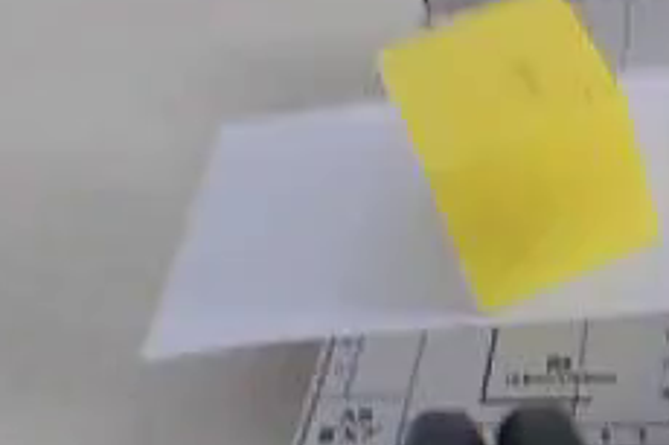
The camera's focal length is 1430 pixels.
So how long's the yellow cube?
8.4 cm
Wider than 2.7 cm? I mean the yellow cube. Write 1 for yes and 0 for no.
1
